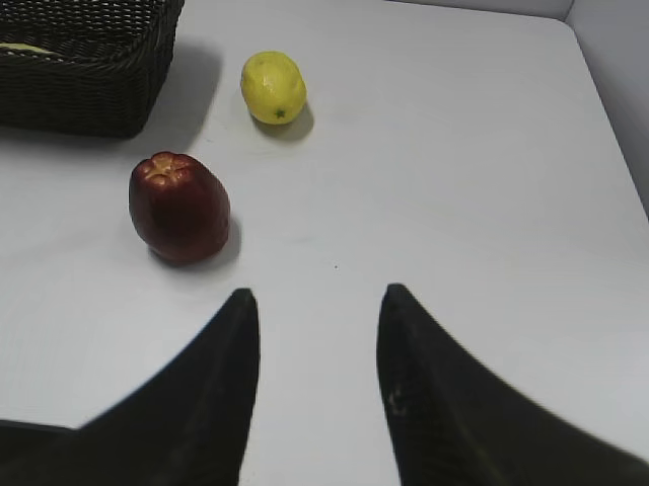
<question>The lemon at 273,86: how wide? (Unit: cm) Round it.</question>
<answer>I'd estimate 5 cm.</answer>
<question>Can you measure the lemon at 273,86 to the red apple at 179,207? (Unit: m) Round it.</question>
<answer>Around 0.15 m.</answer>
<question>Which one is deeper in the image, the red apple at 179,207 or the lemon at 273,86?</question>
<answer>The lemon lies farther out.</answer>
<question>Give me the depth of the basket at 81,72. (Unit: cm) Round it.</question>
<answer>37 cm or so.</answer>
